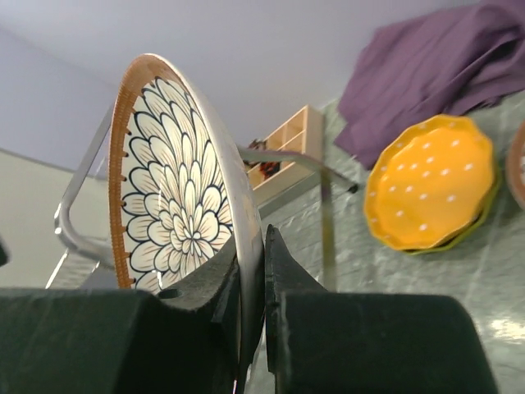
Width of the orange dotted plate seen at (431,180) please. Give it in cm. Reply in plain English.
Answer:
Around 18.9 cm, I'd say.
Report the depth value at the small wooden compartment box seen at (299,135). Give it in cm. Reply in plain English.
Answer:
Its depth is about 74.4 cm.
